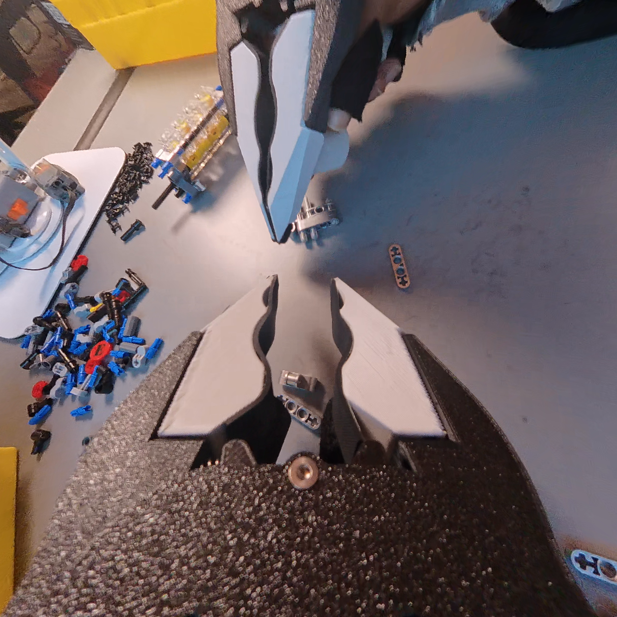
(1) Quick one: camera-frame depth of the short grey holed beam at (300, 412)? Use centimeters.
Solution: About 15.1 cm from the camera.
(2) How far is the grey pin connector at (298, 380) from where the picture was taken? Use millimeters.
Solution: Roughly 145 mm from the viewpoint.
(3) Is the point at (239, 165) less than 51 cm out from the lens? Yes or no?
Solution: yes
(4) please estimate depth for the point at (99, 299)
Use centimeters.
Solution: About 21.5 cm.
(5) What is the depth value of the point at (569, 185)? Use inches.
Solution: Maybe 6.2 in.
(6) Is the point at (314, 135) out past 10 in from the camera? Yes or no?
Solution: no
